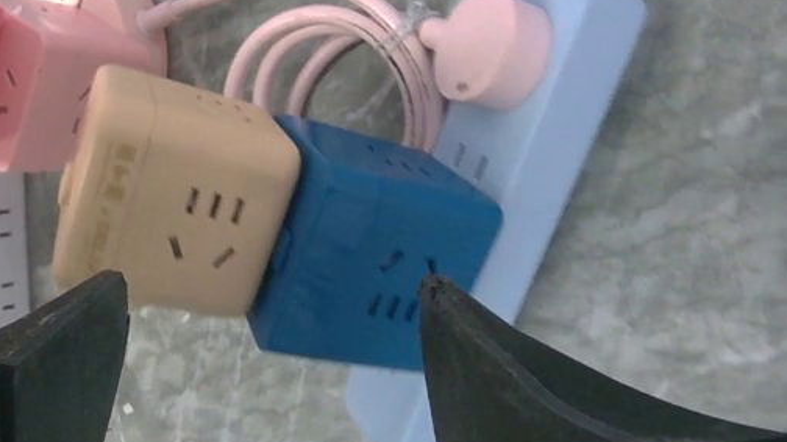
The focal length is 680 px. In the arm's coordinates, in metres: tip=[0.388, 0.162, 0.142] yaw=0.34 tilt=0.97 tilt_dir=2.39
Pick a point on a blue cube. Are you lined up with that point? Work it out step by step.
Blue cube: pixel (392, 222)
Where the gripper would land if lowered straight down: (375, 258)
Error right in the image ~ 0.004 m
Error up in the image ~ 0.010 m
Image right, in the arm's axes = (cos(yaw), sin(yaw)) = (cos(0.34), sin(0.34)) = (0.943, 0.333)
Image up, in the arm's axes = (-sin(yaw), cos(yaw)) = (-0.333, 0.943)
Move = error right * image right + error up * image up = 0.004 * (0.943, 0.333) + 0.010 * (-0.333, 0.943) = (0.000, 0.011) m
Target = tip + move = (0.388, 0.162) + (0.000, 0.011) = (0.388, 0.173) m
Distance to move = sqrt(0.000**2 + 0.011**2) = 0.011 m
Lined up (within 0.02 m)? 0.011 < 0.02, so yes
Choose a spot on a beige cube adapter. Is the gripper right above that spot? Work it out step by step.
Beige cube adapter: pixel (180, 178)
Where the gripper would land if lowered straight down: (375, 258)
Error right in the image ~ -0.036 m
Error up in the image ~ 0.023 m
Image right, in the arm's axes = (cos(yaw), sin(yaw)) = (cos(0.34), sin(0.34)) = (0.943, 0.333)
Image up, in the arm's axes = (-sin(yaw), cos(yaw)) = (-0.333, 0.943)
Move = error right * image right + error up * image up = -0.036 * (0.943, 0.333) + 0.023 * (-0.333, 0.943) = (-0.042, 0.010) m
Target = tip + move = (0.388, 0.162) + (-0.042, 0.010) = (0.346, 0.172) m
Distance to move = sqrt((-0.042)**2 + 0.010**2) = 0.043 m
Lined up (within 0.02 m)? 0.043 >= 0.02, so no
